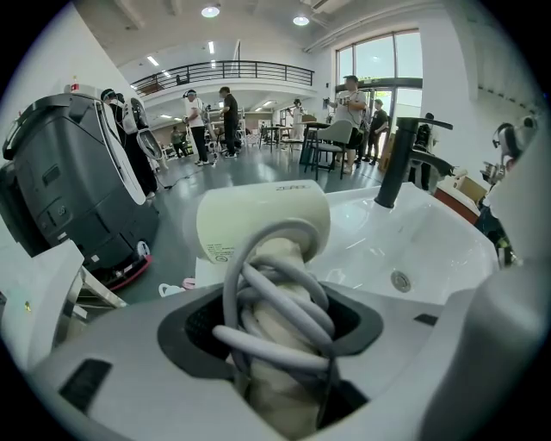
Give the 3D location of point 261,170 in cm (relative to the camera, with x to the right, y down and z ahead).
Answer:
(-21.4, -80.4, 203.0)

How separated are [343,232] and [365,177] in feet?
8.01

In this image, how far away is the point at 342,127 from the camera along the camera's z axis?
4.073 feet

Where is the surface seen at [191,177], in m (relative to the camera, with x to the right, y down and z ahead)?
(-1.367, -0.701, 1.876)

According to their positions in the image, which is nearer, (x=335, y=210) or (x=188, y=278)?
(x=335, y=210)

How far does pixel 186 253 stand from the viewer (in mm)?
673

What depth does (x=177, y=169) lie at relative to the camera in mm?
2460

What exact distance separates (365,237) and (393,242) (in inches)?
1.92

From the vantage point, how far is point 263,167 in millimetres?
2154

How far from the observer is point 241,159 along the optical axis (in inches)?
106.73

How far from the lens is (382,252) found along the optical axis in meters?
0.15

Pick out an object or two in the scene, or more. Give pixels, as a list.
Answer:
- hair dryer (263,220)

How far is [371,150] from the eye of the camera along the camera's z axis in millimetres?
2723

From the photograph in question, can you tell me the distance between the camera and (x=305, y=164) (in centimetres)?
223.0

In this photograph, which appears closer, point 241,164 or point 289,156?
point 241,164

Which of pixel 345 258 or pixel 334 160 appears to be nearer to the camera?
pixel 345 258

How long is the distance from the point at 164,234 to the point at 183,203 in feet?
1.54

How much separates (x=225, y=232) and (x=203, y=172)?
7.943 feet
